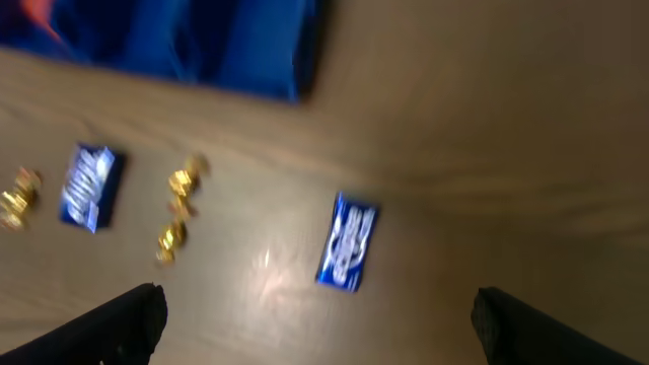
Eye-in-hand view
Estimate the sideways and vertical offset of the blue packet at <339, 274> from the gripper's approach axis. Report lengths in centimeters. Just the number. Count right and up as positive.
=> 1.1, -12.6
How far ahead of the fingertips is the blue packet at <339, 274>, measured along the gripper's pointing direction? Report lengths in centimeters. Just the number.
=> 13.9
